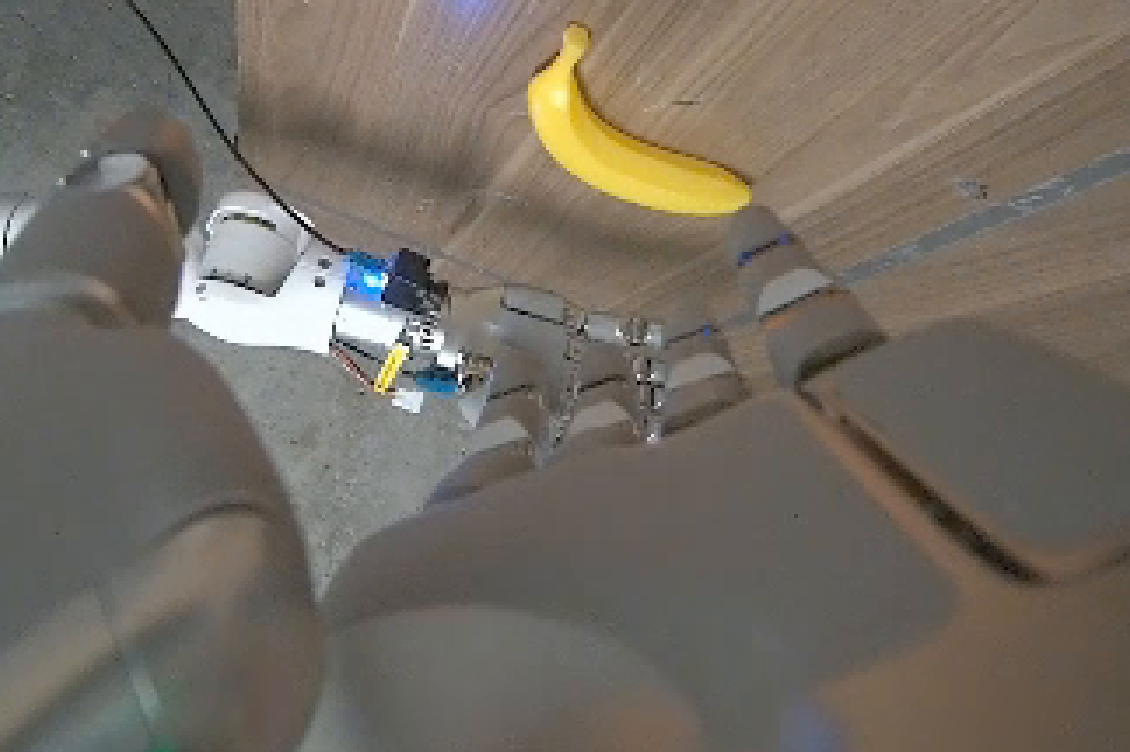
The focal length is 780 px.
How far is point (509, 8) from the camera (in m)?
0.429
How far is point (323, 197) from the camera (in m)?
0.754
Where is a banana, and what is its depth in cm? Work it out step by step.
Position in the image: (676, 187)
Endpoints: (546, 71), (694, 215)
Apparent span = √((694 − 546)² + (215 − 71)²) = 206 px
Real span ≈ 13.2 cm
Distance from the camera = focal length × real span ÷ apparent span = 780 × 13.2 ÷ 206 = 50.0 cm
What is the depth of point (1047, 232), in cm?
45.6
